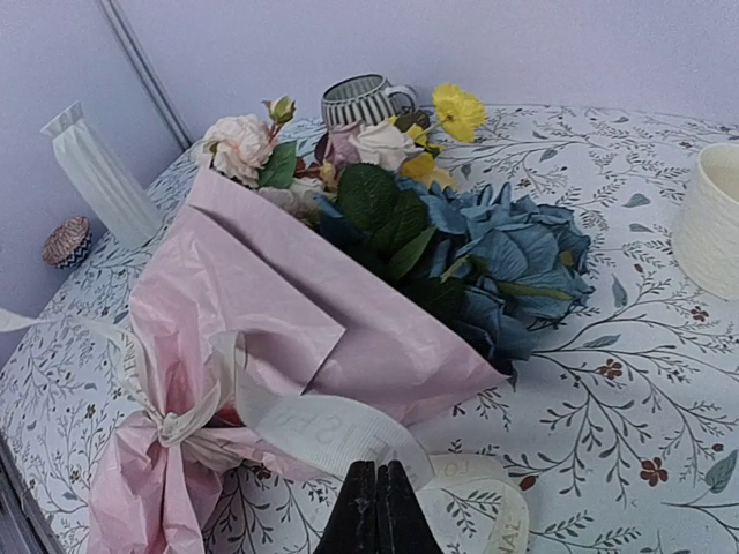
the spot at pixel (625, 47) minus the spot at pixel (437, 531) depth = 16.1 cm
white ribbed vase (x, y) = (101, 176)
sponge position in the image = No sponge in view
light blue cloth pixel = Light blue cloth not found
